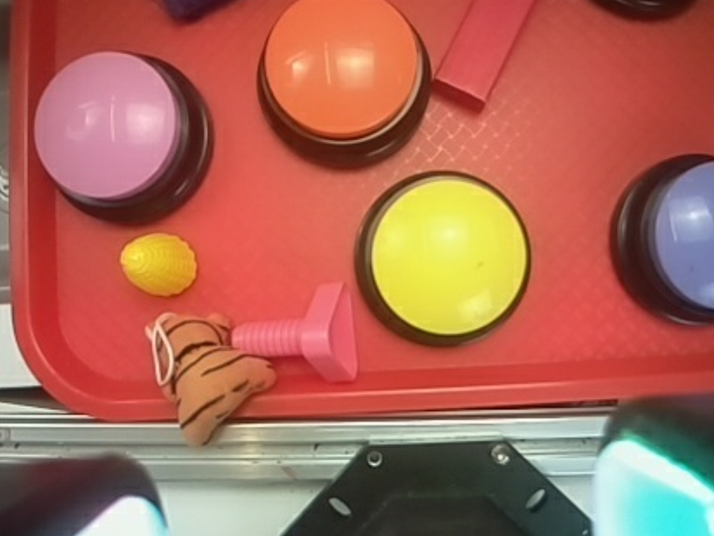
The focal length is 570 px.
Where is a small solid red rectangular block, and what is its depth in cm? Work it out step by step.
Location: (493, 19)
Edges: (473, 5), (521, 29)
Apparent span = sqrt((521 - 473)^2 + (29 - 5)^2) = 54 px
Physical span: about 2.8 cm
Depth = focal length * physical span / apparent span = 570 * 2.8 / 54 = 29.6 cm
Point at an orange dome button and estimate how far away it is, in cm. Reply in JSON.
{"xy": [343, 66], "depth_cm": 27.3}
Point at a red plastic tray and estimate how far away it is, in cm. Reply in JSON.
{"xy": [37, 175], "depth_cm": 29.1}
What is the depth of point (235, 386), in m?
0.270
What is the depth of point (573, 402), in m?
0.289
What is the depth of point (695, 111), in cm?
30.0
